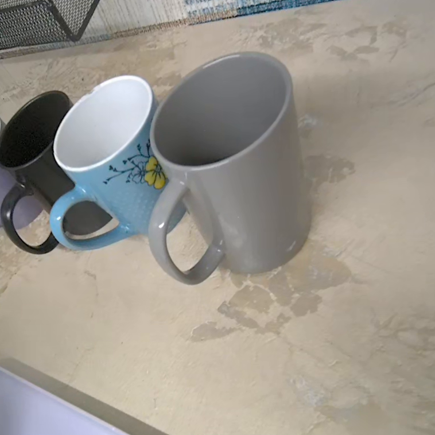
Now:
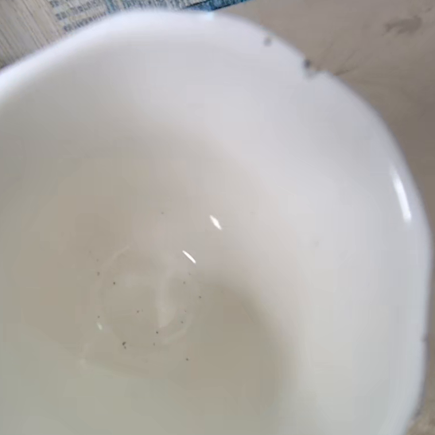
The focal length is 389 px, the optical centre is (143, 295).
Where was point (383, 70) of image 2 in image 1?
out of view
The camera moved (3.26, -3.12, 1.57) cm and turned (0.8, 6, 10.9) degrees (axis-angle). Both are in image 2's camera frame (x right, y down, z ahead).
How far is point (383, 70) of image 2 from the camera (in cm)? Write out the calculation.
Same point in image 1: out of view, so can't triangulate
Depth ~ 27.3 cm
